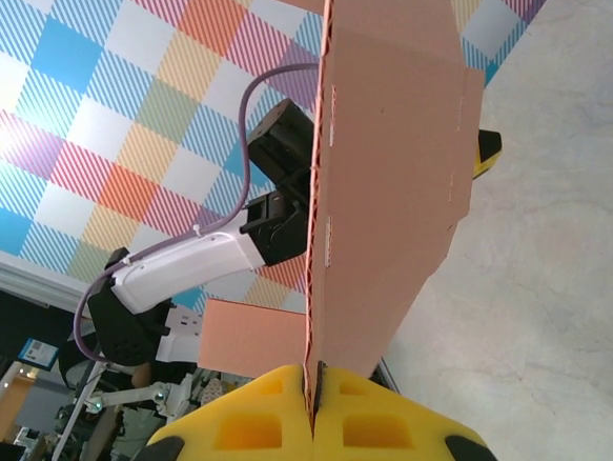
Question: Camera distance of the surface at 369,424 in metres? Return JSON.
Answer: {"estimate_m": 0.069}

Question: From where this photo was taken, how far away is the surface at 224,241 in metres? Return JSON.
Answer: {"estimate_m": 0.453}

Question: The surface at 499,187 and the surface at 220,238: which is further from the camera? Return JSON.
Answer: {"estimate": "surface at 499,187"}

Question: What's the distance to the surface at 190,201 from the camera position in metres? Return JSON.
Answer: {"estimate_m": 0.808}

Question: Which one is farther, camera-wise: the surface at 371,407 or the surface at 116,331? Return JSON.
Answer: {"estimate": "surface at 116,331"}

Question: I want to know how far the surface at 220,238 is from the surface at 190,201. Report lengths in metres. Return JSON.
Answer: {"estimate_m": 0.381}

